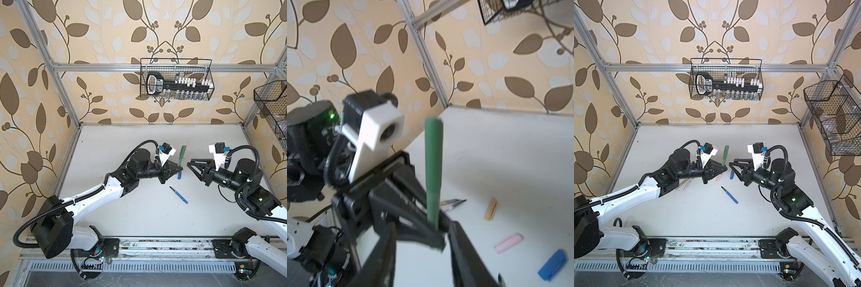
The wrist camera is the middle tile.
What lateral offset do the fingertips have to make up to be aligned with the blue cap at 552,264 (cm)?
right 22.4cm
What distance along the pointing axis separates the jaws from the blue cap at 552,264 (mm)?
92mm
